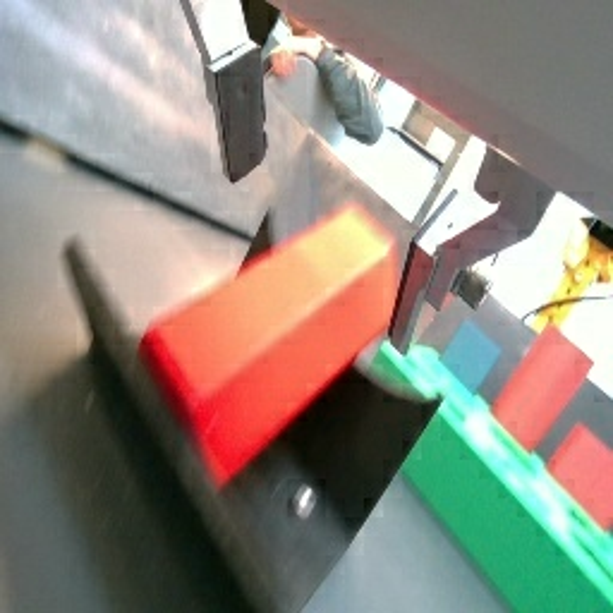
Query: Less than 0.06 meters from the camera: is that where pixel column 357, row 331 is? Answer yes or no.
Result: No
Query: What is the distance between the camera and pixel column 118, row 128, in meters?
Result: The camera is 0.32 meters from pixel column 118, row 128.
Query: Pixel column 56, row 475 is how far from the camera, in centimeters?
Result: Estimated at 12 centimeters.
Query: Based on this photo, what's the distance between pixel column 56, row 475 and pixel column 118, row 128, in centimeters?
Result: ~27 centimeters
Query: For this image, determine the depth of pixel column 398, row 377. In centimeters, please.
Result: About 29 centimeters from the camera.
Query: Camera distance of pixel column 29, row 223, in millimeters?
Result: 200 millimeters from the camera.
